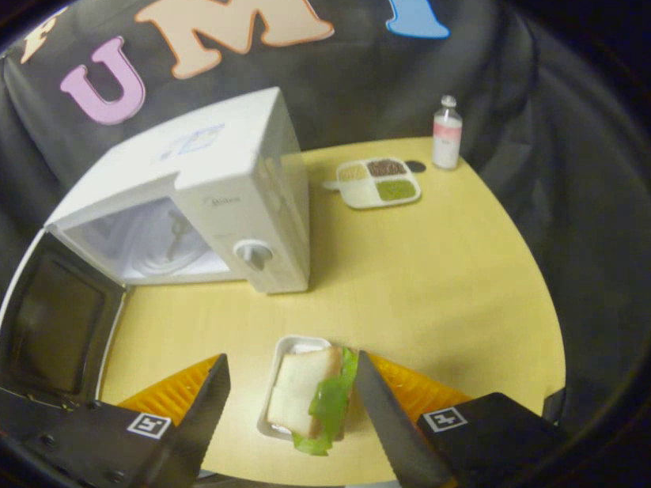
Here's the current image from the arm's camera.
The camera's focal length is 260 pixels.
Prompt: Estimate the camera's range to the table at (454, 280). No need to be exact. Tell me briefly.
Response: The table at (454, 280) is at a depth of 14 inches.

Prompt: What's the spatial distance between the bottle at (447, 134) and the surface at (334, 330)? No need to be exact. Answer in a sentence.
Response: The bottle at (447, 134) and the surface at (334, 330) are 18 inches apart.

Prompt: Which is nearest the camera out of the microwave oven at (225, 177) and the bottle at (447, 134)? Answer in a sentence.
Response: In the depth comparison of the microwave oven at (225, 177) and the bottle at (447, 134), the closer one is the microwave oven.

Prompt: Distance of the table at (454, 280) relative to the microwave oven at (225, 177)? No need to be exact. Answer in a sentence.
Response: Taking depth into account, the microwave oven at (225, 177) and the table at (454, 280) are 13 inches apart.

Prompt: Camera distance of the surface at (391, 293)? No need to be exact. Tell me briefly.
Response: The surface at (391, 293) sits 14 inches from the camera.

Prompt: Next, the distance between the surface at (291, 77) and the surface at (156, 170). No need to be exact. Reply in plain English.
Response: Straight-line distance, the surface at (291, 77) to the surface at (156, 170): 16 inches.

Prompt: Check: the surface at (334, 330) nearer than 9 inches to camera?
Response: no

